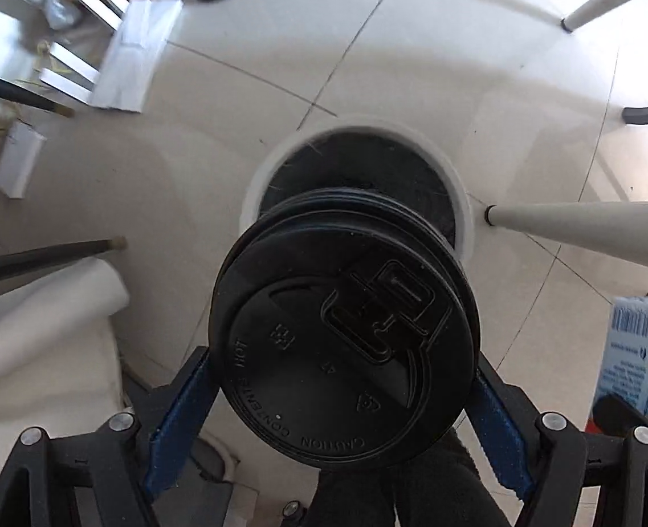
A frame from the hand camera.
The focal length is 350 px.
nearer of the spot at pixel <84, 110> and the spot at pixel <423, 291> - The spot at pixel <423, 291>
point-to-point distance the spot at pixel <423, 291>–the spot at pixel <465, 140> - 0.676 m
the spot at pixel <465, 140> depth - 0.649 m
distance from the spot at pixel <84, 110> to the spot at pixel <334, 351> - 0.840 m
depth at the spot at pixel <163, 371> - 0.700 m
the spot at pixel <334, 351> camera depth - 0.091 m
